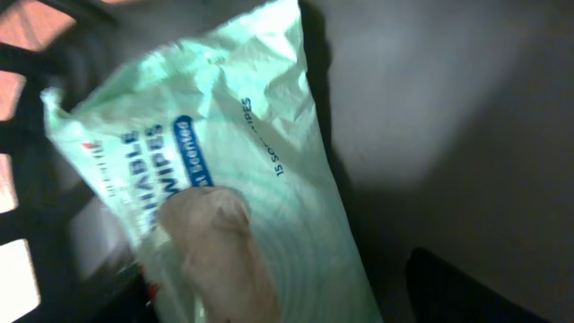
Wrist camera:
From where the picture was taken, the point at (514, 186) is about 8.8 cm away.
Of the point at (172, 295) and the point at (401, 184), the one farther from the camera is the point at (401, 184).
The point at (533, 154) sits 8.6 cm from the camera.
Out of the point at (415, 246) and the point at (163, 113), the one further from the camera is the point at (415, 246).
